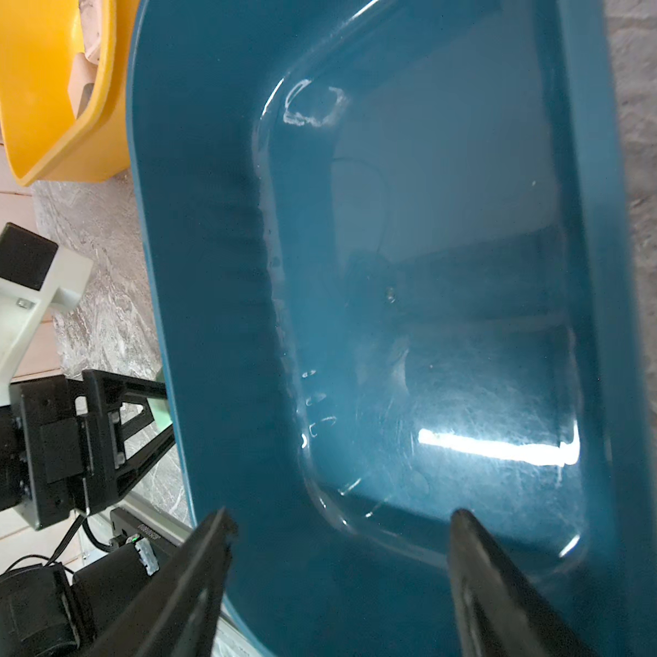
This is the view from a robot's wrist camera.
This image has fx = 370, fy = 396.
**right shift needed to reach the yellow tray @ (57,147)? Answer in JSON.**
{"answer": false}

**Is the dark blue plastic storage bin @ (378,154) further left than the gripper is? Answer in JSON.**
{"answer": false}

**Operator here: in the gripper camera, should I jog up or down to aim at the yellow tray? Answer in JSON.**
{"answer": "up"}

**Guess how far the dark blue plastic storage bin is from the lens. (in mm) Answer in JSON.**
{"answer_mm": 157}

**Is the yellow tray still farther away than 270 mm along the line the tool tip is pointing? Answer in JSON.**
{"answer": false}

